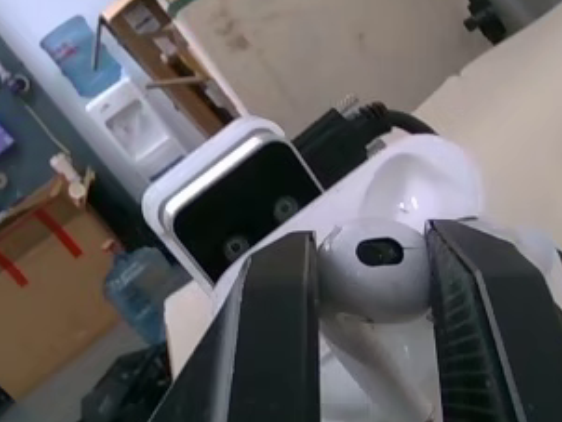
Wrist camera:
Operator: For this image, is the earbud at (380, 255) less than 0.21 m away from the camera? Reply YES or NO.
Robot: YES
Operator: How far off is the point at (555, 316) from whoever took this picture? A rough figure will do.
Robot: It's about 0.07 m away.
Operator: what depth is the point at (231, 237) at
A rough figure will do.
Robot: About 0.23 m from the camera.
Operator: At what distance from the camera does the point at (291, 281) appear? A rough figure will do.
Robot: 0.08 m or so.
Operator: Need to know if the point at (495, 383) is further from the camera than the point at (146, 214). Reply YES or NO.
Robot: NO
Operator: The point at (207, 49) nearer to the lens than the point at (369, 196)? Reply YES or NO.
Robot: NO
